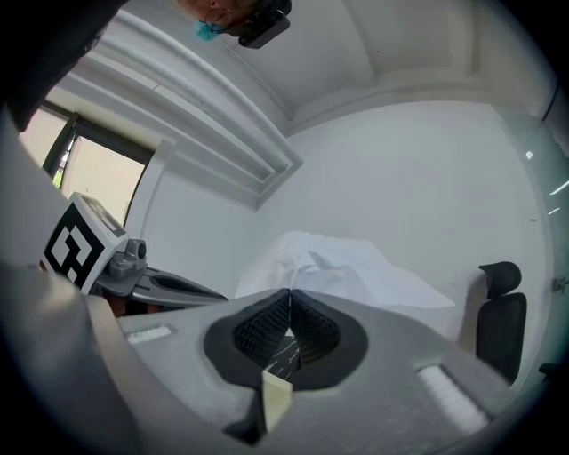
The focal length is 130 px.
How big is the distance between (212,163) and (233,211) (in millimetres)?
501

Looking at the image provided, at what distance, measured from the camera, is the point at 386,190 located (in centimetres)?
75.6

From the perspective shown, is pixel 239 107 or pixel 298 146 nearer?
pixel 239 107

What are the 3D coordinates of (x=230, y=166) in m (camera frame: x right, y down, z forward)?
(-0.564, -0.602, 1.256)

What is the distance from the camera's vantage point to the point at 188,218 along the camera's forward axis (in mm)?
931

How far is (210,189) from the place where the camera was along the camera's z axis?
108.5 cm

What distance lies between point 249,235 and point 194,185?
0.722 m

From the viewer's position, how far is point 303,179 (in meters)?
1.201

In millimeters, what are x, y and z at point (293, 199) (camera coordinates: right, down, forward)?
(72, -235, 1202)

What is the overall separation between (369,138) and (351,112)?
0.527m

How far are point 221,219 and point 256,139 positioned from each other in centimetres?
78.9

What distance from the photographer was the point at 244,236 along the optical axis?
4.406 ft

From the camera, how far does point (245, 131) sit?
0.976 m

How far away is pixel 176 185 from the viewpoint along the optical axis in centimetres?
85.4

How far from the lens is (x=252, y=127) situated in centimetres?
100.1

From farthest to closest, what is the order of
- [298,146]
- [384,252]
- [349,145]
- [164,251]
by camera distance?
[298,146], [349,145], [164,251], [384,252]

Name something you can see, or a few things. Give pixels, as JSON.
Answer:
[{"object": "sheet", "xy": [343, 267]}]

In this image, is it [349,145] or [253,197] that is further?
[253,197]
